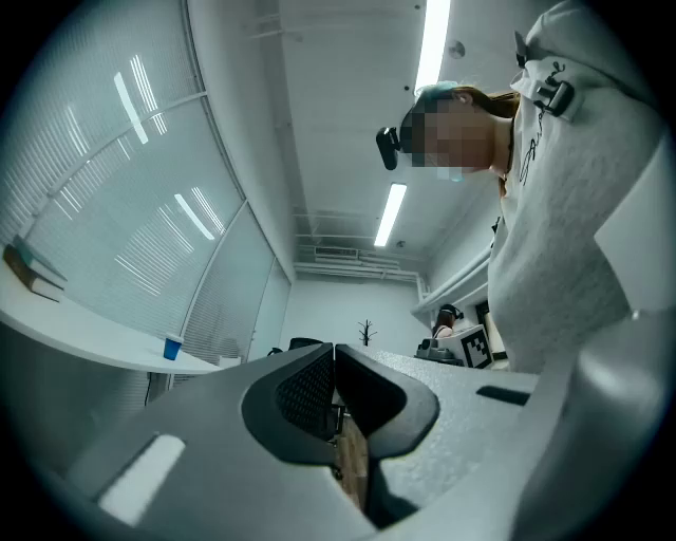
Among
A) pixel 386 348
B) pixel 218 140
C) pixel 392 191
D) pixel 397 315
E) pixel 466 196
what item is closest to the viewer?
pixel 218 140

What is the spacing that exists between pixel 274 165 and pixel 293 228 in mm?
1377

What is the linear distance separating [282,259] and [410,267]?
2840 mm

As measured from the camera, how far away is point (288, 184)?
8.448 feet

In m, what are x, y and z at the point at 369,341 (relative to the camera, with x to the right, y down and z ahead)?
(0.652, 1.523, 2.984)

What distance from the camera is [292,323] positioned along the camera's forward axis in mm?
3072

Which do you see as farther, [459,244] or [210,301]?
[459,244]

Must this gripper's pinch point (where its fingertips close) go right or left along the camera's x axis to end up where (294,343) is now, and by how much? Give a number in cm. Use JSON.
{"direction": "left", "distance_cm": 34.3}

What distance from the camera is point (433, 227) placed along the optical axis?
2.866m

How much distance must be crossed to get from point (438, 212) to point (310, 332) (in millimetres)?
3364

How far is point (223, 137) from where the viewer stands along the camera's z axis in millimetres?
966

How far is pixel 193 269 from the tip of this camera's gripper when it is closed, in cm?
137.2

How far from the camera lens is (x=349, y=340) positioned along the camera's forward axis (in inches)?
117.28

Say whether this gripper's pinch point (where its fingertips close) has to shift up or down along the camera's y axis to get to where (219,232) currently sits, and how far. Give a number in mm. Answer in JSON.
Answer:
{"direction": "up", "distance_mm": 345}

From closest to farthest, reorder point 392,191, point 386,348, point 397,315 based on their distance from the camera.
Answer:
point 392,191
point 386,348
point 397,315

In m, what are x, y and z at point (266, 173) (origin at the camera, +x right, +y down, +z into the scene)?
(-0.924, -1.222, 1.847)

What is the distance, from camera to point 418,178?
7.014 feet

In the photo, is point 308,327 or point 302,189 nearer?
point 302,189

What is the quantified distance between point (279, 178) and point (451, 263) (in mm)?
3360

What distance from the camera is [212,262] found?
1160mm

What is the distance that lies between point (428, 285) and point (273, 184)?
3.673 meters

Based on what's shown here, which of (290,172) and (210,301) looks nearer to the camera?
(210,301)

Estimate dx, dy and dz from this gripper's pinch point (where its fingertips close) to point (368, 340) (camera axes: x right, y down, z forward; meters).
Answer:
(0.620, 1.441, 2.867)

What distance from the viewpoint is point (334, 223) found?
3180mm

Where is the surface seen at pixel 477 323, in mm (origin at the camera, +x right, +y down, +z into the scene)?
(2487, 1022, 2178)

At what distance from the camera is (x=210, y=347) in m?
1.098

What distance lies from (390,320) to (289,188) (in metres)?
3.309
